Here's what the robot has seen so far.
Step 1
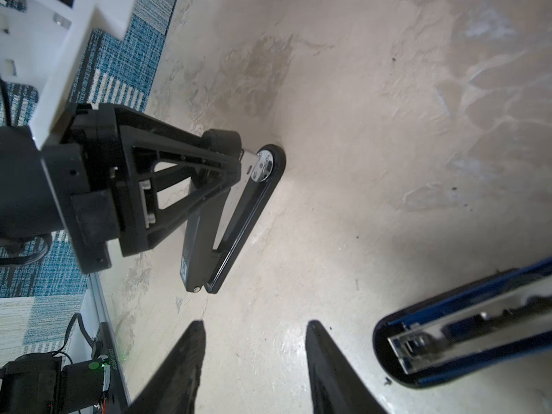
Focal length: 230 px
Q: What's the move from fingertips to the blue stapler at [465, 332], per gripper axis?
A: 0.083m right, then 0.005m up, then 0.003m back
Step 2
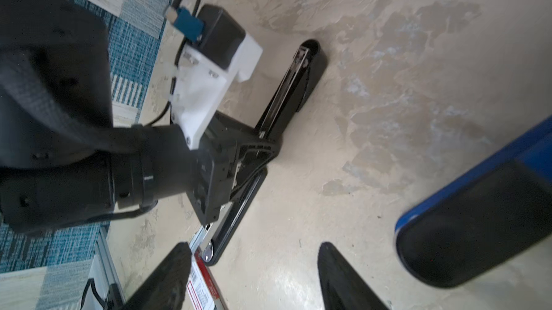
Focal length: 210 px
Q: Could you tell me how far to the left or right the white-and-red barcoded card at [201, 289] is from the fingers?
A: 0.067m left
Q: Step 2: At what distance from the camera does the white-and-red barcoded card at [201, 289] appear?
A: 0.272m
